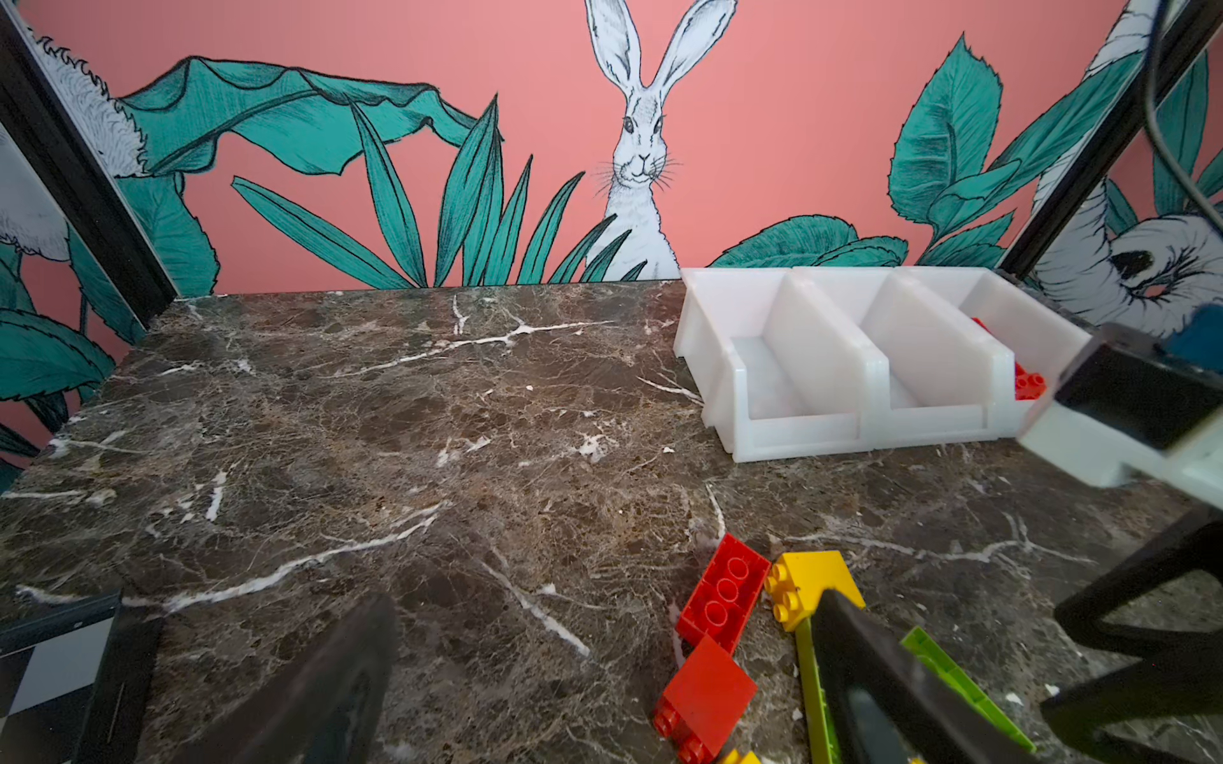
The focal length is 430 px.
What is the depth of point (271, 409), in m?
0.354
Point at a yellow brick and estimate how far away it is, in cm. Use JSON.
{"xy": [804, 574], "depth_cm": 25.8}
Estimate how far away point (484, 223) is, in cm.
50.3
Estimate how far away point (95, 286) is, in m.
0.414
